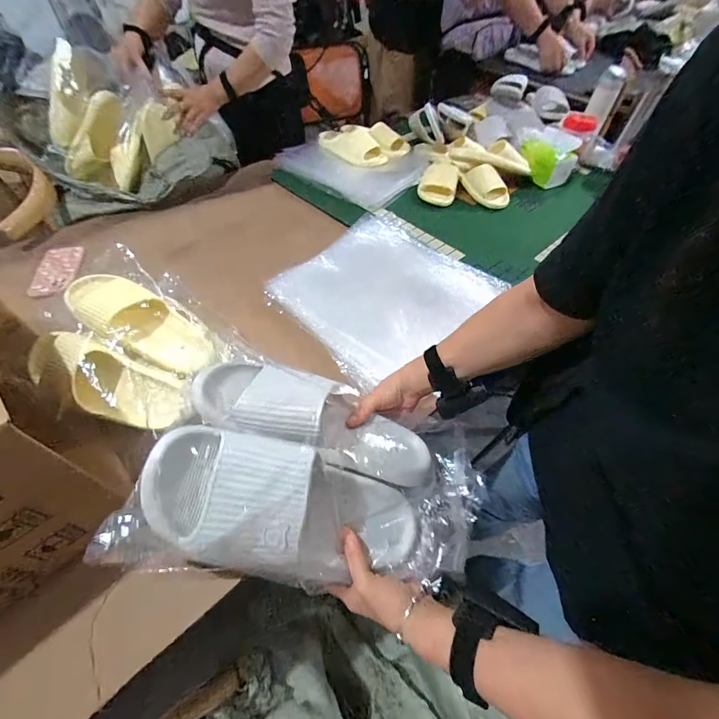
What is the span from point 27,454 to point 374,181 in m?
0.998

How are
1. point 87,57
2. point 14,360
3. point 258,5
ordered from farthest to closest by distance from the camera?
point 87,57 → point 258,5 → point 14,360

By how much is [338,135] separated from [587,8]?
1.373 metres

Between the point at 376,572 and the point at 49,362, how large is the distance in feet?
1.901

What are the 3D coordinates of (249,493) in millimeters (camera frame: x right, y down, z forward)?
(-96, 117, 309)

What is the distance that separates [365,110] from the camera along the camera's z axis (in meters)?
1.906

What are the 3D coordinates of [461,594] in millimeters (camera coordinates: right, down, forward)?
(101, 233, 352)

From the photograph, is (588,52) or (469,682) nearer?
(469,682)

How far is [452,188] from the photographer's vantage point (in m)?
0.981

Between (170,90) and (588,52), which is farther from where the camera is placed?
(588,52)

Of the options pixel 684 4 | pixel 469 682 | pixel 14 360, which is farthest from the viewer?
pixel 684 4

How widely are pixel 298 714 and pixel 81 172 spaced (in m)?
1.441

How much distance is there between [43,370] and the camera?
0.551 meters

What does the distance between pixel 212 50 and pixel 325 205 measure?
20.68 inches

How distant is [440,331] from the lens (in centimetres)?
67.2

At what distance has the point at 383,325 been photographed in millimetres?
670

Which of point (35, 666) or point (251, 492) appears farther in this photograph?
point (35, 666)

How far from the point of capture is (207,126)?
42.36 inches

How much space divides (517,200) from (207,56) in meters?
0.978

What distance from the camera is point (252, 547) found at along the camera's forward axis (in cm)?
31.0

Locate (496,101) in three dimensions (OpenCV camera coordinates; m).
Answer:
(0.474, -0.895, 1.230)

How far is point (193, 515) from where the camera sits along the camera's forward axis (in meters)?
0.297

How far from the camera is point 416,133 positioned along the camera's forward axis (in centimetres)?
125.6
